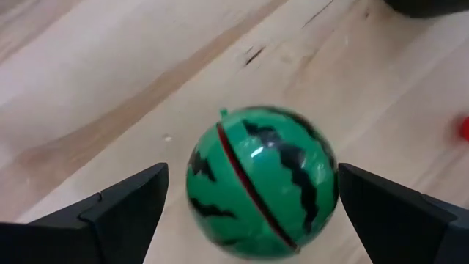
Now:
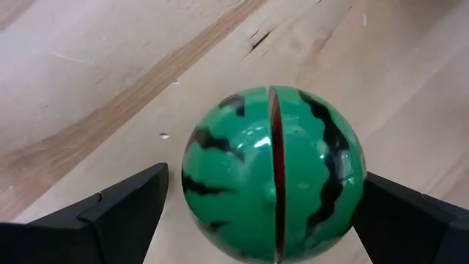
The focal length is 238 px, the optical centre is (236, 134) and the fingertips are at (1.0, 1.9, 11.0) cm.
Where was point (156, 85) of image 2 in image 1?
[161, 92]
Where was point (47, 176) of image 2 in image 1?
[61, 171]
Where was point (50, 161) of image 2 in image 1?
[65, 157]
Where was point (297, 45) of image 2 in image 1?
[286, 60]
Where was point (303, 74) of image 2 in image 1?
[291, 86]
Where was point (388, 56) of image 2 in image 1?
[366, 72]
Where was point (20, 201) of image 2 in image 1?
[35, 193]
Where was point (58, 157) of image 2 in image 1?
[73, 153]
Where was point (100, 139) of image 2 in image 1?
[110, 138]
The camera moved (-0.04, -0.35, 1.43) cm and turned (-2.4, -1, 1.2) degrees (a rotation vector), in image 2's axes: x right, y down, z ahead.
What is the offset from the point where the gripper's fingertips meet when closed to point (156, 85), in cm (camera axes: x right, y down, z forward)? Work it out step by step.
Match in image 1: (161, 92)
Lens distortion: small
Corrected for the turn = (161, 92) rotated by (2.4, 1, -1.2) degrees = (164, 83)
Disparity in x = 164 − 156 = 8 px, too small to triangulate
Depth by eye ≈ 10.8 cm
Right of the camera = (x − centre x) × depth ÷ focal length = (156 − 236) × 10.8 ÷ 238 = -3.6 cm
Down from the camera = (y − centre y) × depth ÷ focal length = (85 − 134) × 10.8 ÷ 238 = -2.2 cm
Offset = (right, down, depth) − fingertips = (-3.6, -2.2, 10.8) − (1.0, 1.9, 11.0) = (-4.6, -4.1, -0.2) cm
Between the fingers? no
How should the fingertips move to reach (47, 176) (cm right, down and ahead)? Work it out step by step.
Match in image 1: (61, 171)
Lens distortion: small
Corrected for the turn = (61, 171) rotated by (2.4, 1, -1.2) degrees = (69, 164)
Disparity in x = 69 − 47 = 22 px
Pixels from centre = 69 − 236 = -167 px
Depth = (focal length × move right − pixels from centre × move ahead) ÷ disparity = (238 × (-0.04) − (-167) × 1.43) ÷ 22 = (-9.52 − (-238.81)) ÷ 22 = 229.29 ÷ 22 = 10.4 cm
Right of the camera = (x − centre x) × depth ÷ focal length = (47 − 236) × 10.4 ÷ 238 = -8.3 cm
Down from the camera = (y − centre y) × depth ÷ focal length = (176 − 134) × 10.4 ÷ 238 = 1.8 cm
Offset = (right, down, depth) − fingertips = (-8.3, 1.8, 10.4) − (1.0, 1.9, 11.0) = (-9.3, -0.1, -0.6) cm
Between the fingers? no
